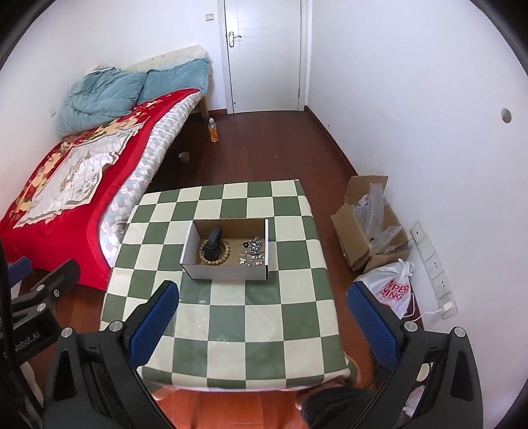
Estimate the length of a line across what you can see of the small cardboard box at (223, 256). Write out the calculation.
Physical size ≈ 14.1 cm
Edges: (223, 279), (224, 219)
Size in the image = sqrt((224 - 223)^2 + (279 - 219)^2) = 60 px
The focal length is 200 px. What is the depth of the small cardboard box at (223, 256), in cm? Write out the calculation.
Depth = focal length * physical size / size in the image = 200 * 14.1 / 60 = 47.0 cm
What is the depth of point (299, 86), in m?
2.02
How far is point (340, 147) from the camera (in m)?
1.52
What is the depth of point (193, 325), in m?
0.38
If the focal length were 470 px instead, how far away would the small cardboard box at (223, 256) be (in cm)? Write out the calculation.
Depth = focal length * physical size / size in the image = 470 * 14.1 / 60 = 110.5 cm
